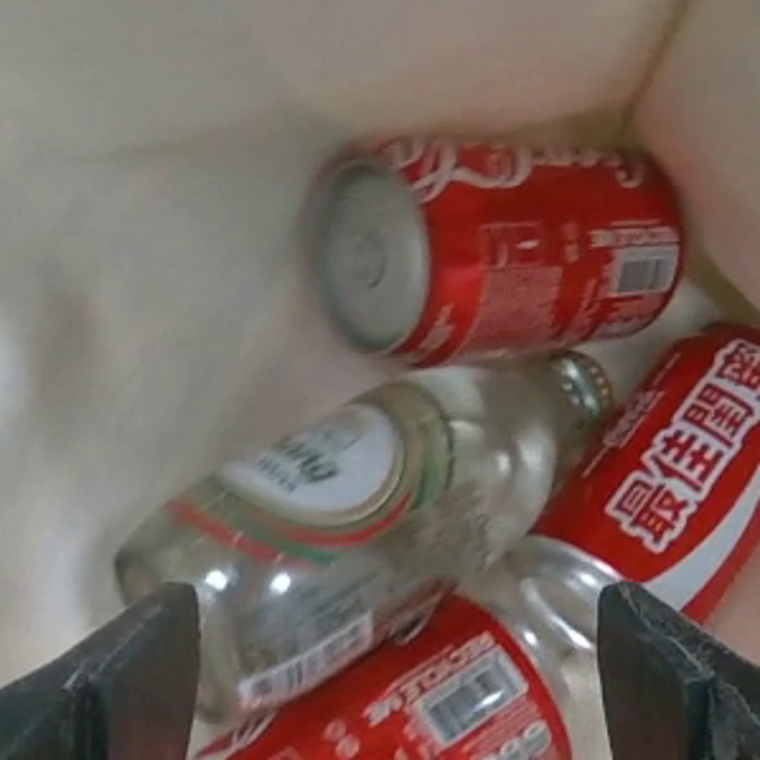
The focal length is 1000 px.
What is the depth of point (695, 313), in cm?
35.2
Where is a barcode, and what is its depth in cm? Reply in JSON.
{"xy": [466, 702], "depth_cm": 27.1}
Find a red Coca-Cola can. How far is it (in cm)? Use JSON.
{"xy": [690, 474], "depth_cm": 31.1}
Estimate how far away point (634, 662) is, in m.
0.125
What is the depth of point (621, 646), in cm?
13.4
